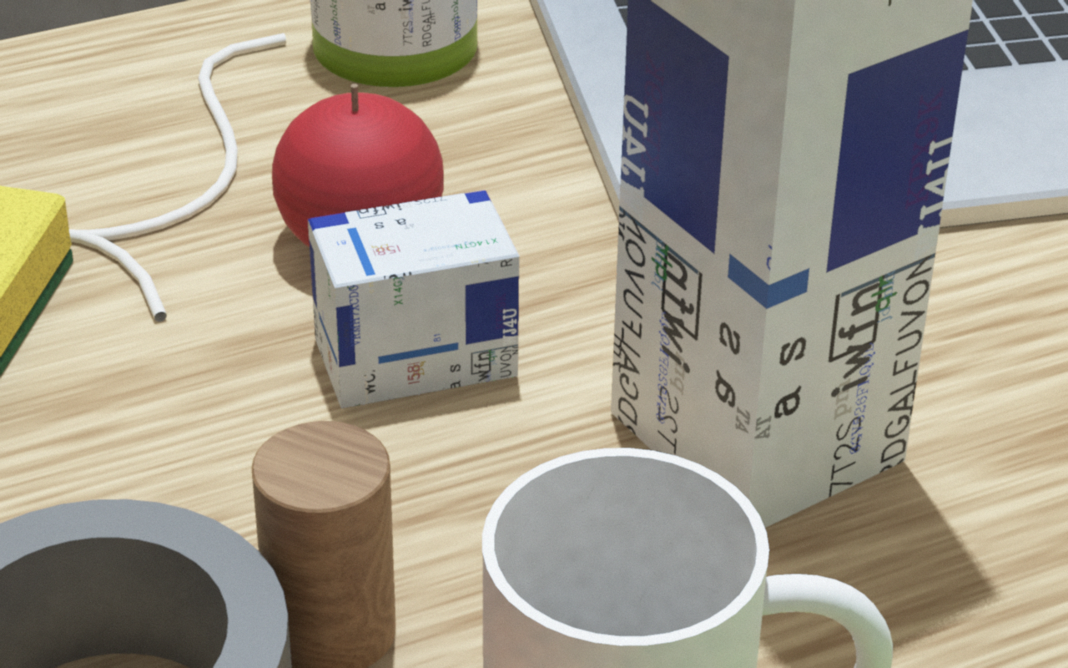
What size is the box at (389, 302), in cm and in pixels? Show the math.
Actual size ≈ 7.4 cm
Endpoints: (313, 315), (518, 282)
Apparent size = √((518 − 313)² + (315 − 282)²) = 208 px
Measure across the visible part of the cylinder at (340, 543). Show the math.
Actual size ≈ 3.9 cm
Endpoints: (258, 547), (392, 542)
Apparent size = √((392 − 258)² + (547 − 542)²) = 134 px
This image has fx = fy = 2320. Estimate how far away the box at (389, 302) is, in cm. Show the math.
Depth = focal length × actual size / apparent size = 2320 × 7.4 / 208 = 82.5 cm
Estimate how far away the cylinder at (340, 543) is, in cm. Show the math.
Depth = focal length × actual size / apparent size = 2320 × 3.9 / 134 = 67.5 cm
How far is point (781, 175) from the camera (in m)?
0.658
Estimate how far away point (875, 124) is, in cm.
67.0
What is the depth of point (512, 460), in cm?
77.3
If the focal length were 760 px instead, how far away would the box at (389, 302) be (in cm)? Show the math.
Depth = focal length × actual size / apparent size = 760 × 7.4 / 208 = 27.0 cm
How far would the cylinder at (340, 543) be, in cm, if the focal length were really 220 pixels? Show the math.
Depth = focal length × actual size / apparent size = 220 × 3.9 / 134 = 6.4 cm
